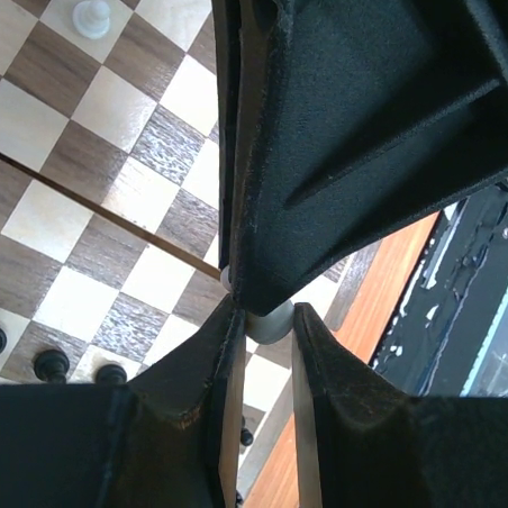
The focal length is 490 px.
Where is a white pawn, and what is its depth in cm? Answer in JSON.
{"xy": [91, 12], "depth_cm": 21.2}
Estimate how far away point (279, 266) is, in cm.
11.7
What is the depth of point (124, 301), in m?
0.247
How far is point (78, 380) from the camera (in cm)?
24.3
